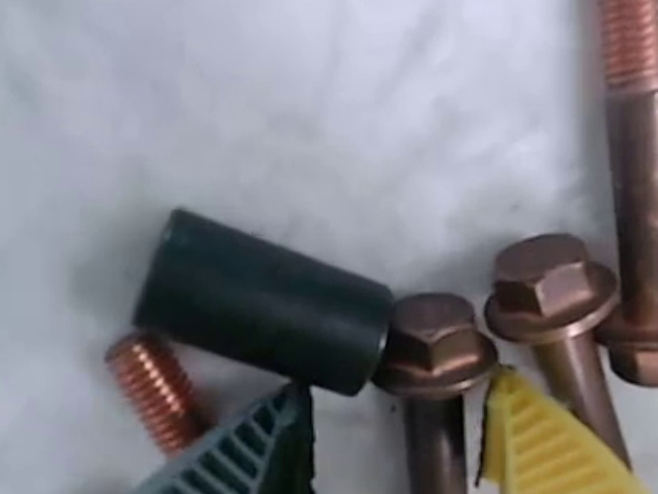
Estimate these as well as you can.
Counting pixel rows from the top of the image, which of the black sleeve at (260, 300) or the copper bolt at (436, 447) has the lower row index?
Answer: The black sleeve
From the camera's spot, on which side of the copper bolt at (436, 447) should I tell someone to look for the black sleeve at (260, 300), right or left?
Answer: Left
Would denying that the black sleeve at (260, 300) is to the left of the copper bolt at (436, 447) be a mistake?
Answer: Yes
